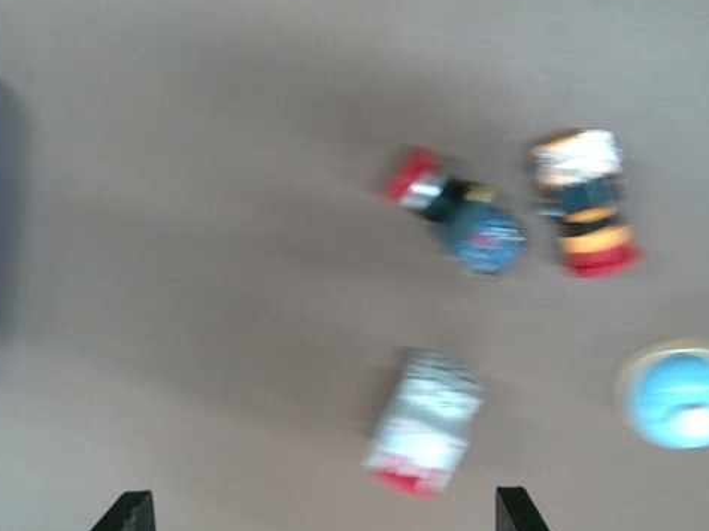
Suppose the white breaker gets packed so it sits right over the orange-striped button seen at column 584, row 203. In the photo, does the white breaker move right or left?
right
Does a band rising from the image's bottom edge touch the red push button seen at column 457, row 217 before it touches the white breaker?
no
If a loop walks image rows from top to bottom, which of the white breaker or the red push button seen at column 457, row 217 does it hit first?
the red push button
After a horizontal flip of this photo, the gripper would be on which side of the white breaker: left or right?
right
Suppose the picture is mirrored left-to-right. Is the orange-striped button seen at column 584, row 203 then to the left or right of the red push button seen at column 457, row 217?
left
